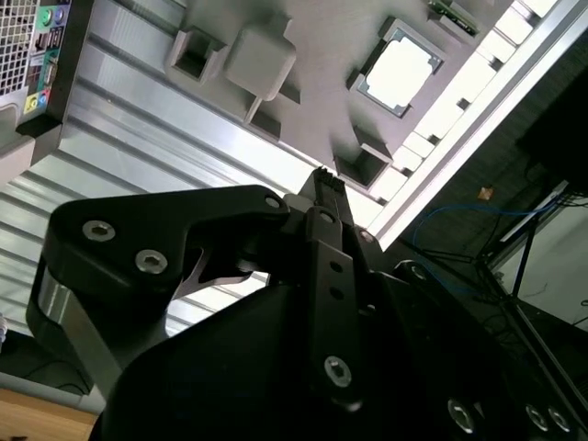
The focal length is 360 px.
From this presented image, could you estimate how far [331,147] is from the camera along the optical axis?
1.127 feet

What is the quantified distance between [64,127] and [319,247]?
327 millimetres

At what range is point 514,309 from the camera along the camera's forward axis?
110.7cm

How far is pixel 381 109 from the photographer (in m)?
0.312

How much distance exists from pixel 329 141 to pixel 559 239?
4.086 ft

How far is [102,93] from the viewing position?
12.72 inches

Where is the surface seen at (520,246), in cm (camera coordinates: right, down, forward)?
(77.7, 9.5, 123.1)

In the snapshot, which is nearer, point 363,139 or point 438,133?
point 363,139

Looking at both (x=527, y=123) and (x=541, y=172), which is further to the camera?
(x=541, y=172)

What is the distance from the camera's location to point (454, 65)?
30.1cm

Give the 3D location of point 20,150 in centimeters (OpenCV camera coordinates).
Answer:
(-20.8, -5.2, 27.5)

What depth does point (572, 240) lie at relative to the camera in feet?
4.013

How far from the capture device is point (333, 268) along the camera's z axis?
99 millimetres

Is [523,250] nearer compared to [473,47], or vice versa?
[473,47]

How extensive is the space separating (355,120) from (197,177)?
0.542 feet

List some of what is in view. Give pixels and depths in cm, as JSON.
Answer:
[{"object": "holder", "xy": [262, 60], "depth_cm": 17.3}]

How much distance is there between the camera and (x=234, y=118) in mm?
335

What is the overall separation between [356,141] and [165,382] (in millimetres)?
309
